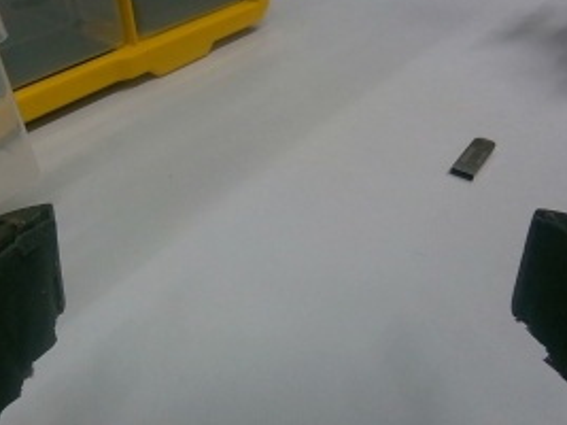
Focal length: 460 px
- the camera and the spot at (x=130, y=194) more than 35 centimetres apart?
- No
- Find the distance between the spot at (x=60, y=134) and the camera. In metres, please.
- Roughly 0.269 metres
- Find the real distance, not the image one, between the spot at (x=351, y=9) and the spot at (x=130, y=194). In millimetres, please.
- Roughly 310 millimetres
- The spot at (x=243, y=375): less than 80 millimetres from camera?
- No
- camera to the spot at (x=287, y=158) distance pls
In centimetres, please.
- Roughly 25.7 centimetres
